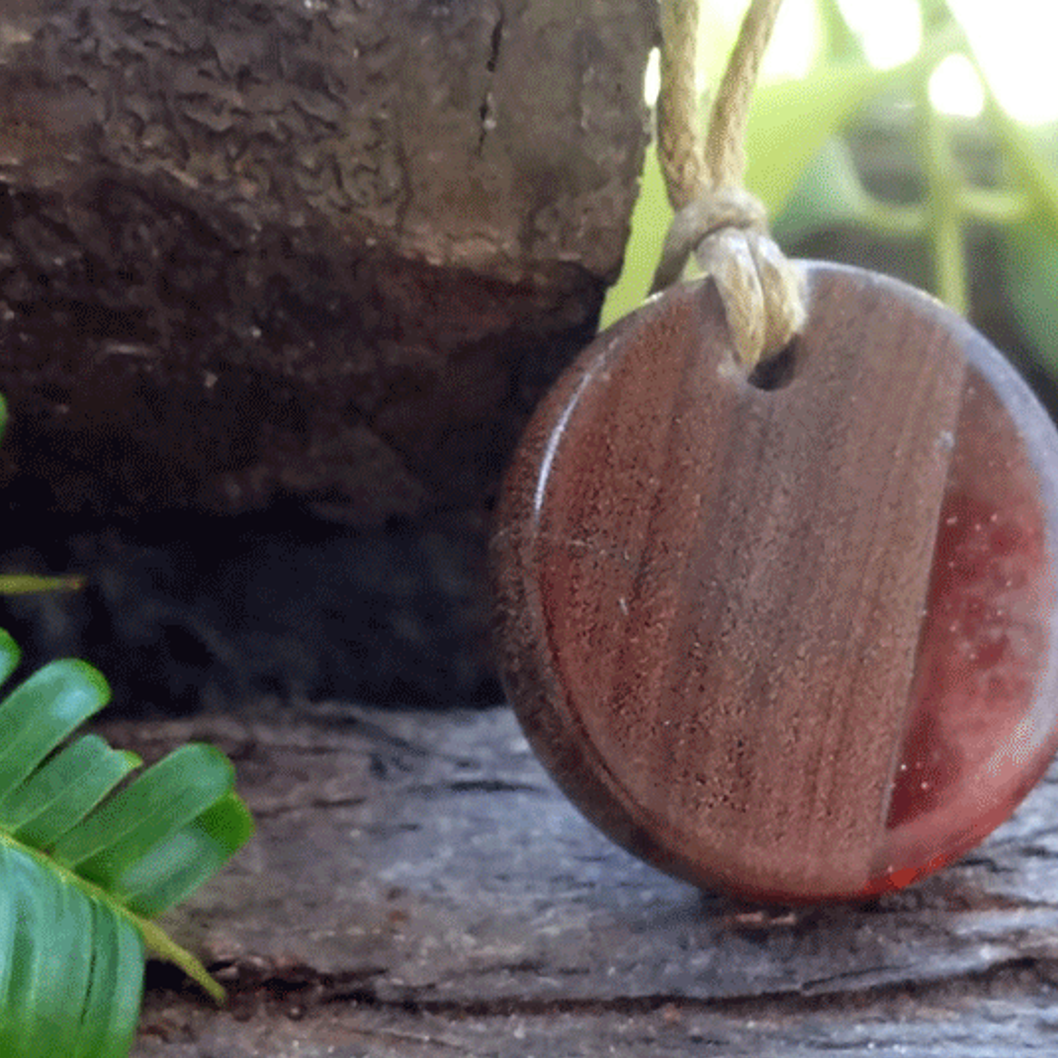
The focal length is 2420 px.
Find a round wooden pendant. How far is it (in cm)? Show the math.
Pixel: (795, 590)
Edges: (706, 281), (843, 898)
Span in pixels = √((843 − 706)² + (898 − 281)²) = 632 px
Physical span ≈ 3.2 cm
Depth = focal length × physical span / span in pixels = 2420 × 3.2 / 632 = 12.3 cm
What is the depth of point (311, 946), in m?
0.13
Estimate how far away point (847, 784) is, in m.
0.12
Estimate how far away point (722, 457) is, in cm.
12.4
